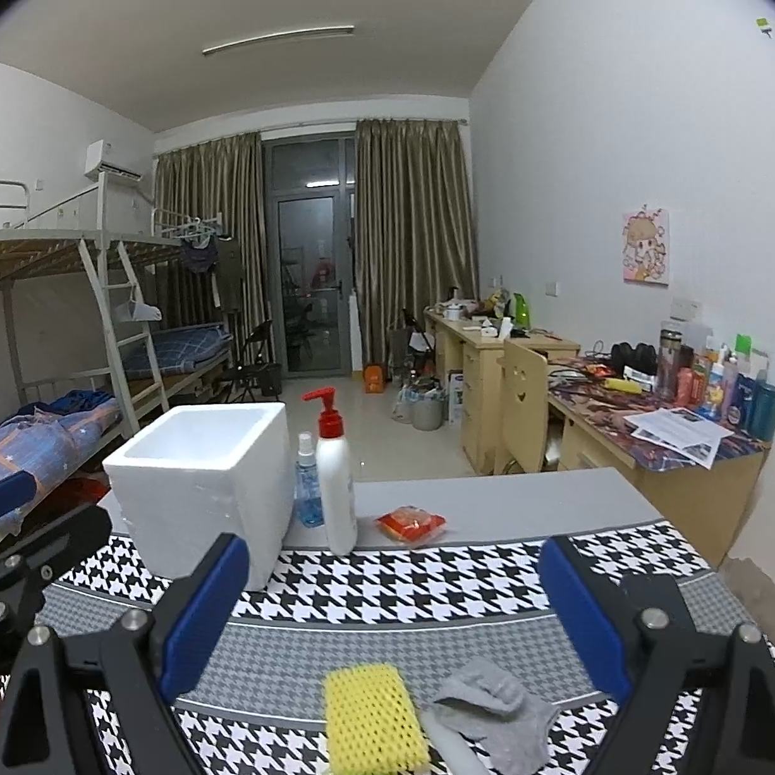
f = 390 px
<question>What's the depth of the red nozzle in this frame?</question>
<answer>about 41.3 centimeters</answer>
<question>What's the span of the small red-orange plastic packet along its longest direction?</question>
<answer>about 7.4 centimeters</answer>
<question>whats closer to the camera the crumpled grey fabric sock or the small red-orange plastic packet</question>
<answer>the crumpled grey fabric sock</answer>
